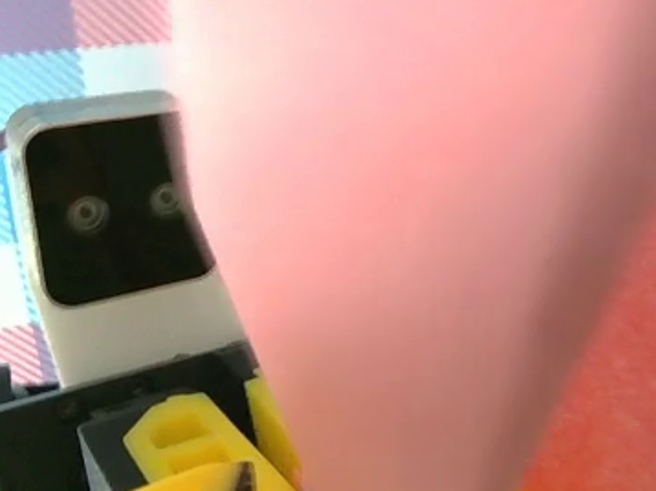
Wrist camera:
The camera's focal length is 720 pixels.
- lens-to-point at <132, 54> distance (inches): 22.2
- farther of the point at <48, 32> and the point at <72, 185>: point at <48, 32>
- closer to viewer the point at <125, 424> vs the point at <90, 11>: point at <125, 424>
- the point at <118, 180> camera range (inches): 6.4
